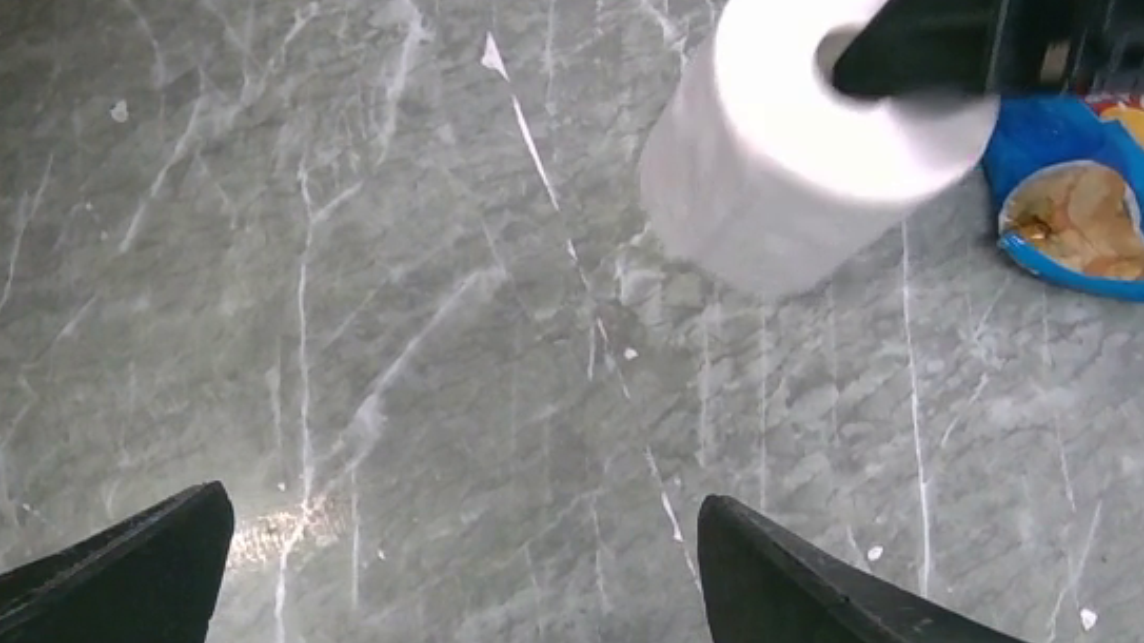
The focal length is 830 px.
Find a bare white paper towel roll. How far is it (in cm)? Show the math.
Pixel: (774, 173)
Edge pixels: (721, 14), (883, 232)
Span in pixels = sqrt((883 - 721)^2 + (232 - 14)^2) = 272 px
True span ≈ 10.3 cm
Depth = focal length * true span / span in pixels = 830 * 10.3 / 272 = 31.4 cm
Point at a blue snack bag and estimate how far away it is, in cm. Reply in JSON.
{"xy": [1077, 165], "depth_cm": 38.8}
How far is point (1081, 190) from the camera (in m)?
0.388
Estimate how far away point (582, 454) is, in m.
0.365
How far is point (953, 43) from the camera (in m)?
0.275
